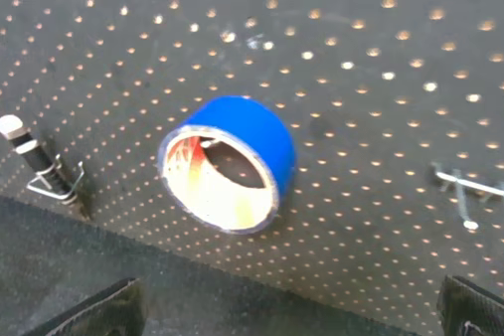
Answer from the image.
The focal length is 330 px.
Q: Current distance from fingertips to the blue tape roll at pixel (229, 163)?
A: 197 mm
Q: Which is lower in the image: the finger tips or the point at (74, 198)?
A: the finger tips
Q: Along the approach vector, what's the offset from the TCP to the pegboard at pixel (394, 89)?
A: 134 mm
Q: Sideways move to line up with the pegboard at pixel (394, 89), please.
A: 61 mm right
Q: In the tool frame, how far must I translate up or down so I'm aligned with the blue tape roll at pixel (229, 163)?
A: 46 mm down
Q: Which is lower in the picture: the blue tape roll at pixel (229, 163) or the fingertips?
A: the fingertips
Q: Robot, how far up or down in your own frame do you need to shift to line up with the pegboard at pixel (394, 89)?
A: 28 mm up
